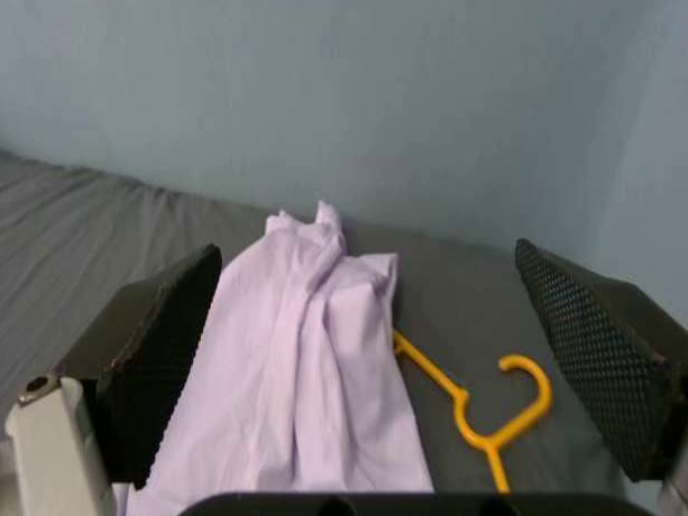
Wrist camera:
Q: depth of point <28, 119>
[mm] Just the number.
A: 1012
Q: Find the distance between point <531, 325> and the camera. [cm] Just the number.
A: 49.3
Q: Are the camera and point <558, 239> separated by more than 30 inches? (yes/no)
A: no
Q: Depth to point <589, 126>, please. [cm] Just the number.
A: 49.5
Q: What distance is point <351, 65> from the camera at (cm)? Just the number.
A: 58.6
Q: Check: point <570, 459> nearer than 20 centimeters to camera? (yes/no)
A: no
